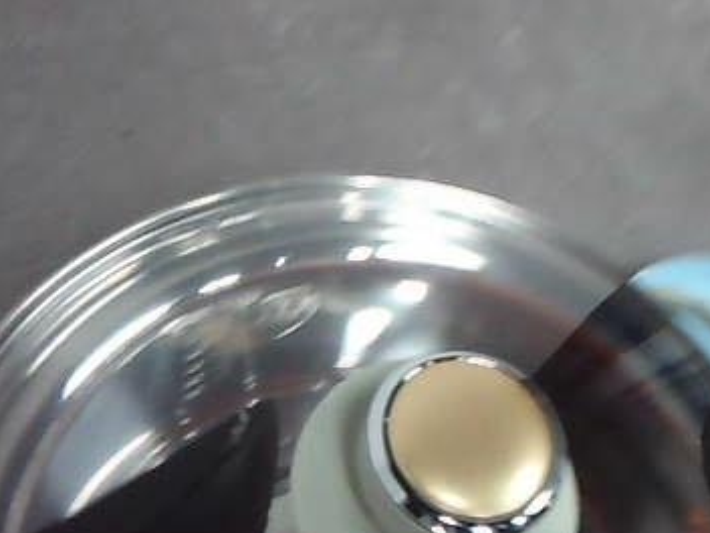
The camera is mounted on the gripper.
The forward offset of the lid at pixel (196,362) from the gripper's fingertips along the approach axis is 15 cm.
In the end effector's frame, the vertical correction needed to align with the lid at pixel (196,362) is 7 cm down.
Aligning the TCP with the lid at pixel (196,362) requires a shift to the left.
